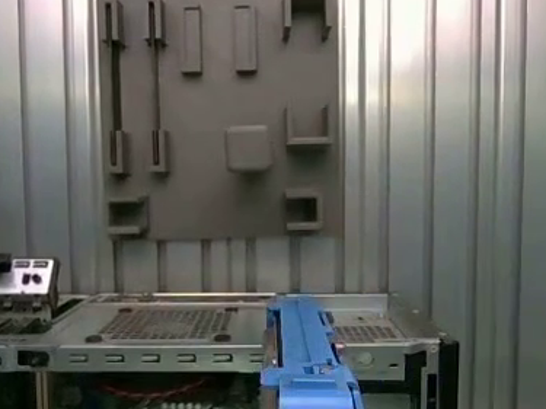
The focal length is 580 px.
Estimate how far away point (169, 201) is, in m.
0.504
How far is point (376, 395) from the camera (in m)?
0.360
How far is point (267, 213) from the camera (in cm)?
50.6
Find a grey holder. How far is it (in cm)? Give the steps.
Position in the image: (222, 85)
Endpoints: (103, 115), (337, 110)
Apparent span = sqrt((337 - 103)^2 + (115 - 110)^2) = 234 px
True span: about 20.1 cm
Depth = focal length * true span / apparent span = 580 * 20.1 / 234 = 49.8 cm
